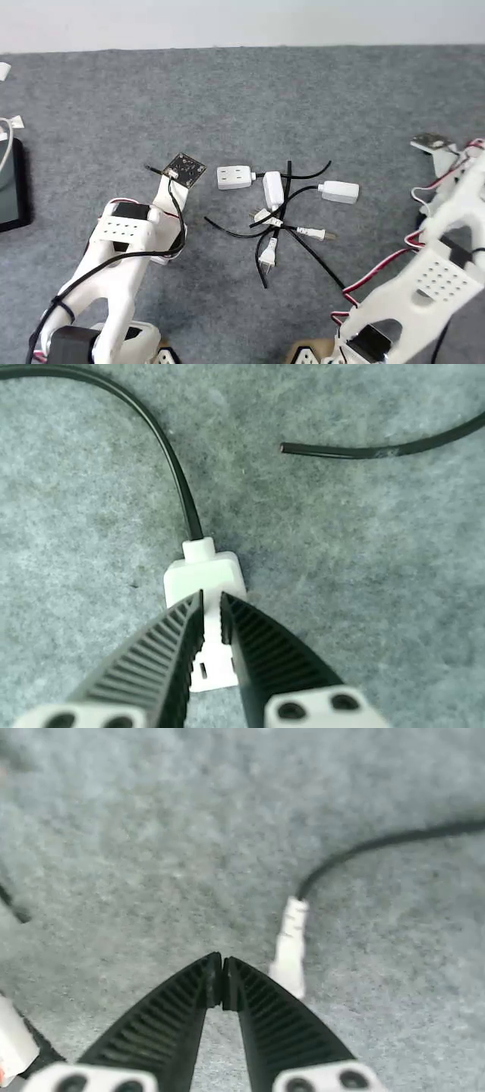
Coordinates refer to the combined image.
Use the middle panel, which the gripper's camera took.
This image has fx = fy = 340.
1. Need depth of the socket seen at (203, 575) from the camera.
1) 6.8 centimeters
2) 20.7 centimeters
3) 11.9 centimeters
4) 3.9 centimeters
3
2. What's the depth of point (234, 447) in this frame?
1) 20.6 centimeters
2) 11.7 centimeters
2
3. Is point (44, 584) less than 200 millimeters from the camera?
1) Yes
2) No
1
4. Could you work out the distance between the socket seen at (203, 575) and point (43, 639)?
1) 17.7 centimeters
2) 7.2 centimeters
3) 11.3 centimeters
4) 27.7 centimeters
2
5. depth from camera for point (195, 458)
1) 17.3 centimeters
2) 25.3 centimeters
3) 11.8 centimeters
3
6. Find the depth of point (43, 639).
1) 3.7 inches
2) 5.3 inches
2
